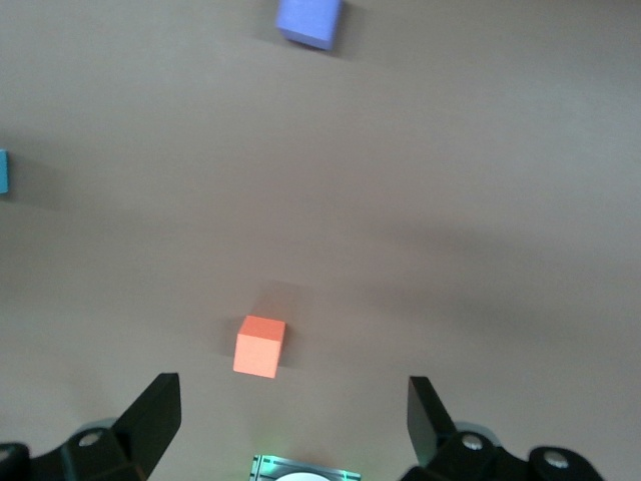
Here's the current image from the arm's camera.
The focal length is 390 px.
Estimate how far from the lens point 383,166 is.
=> 52.7 centimeters
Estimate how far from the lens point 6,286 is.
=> 59.9 centimeters
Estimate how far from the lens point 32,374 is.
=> 64.6 centimeters
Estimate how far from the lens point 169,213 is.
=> 55.6 centimeters
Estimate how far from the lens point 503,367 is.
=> 61.3 centimeters
